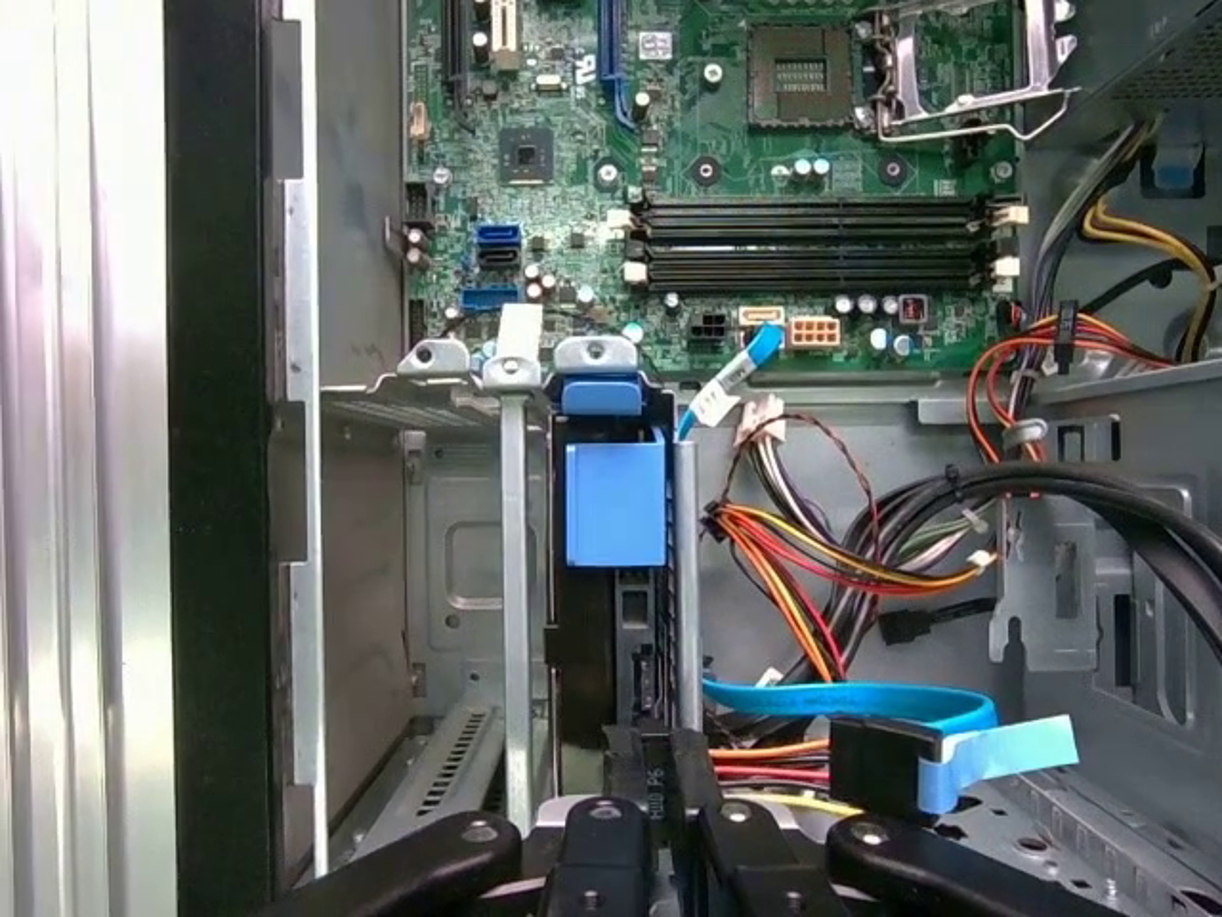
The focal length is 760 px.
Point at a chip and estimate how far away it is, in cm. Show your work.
Position in the image: (799, 65)
Edges: (749, 76), (852, 76)
Size in pixels = 852 - 749 = 103 px
True size ≈ 4.1 cm
Distance = focal length × true size / size in pixels = 760 × 4.1 / 103 = 30.3 cm
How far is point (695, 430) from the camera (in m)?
0.310
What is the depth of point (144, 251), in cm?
31.8
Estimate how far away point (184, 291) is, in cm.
14.3
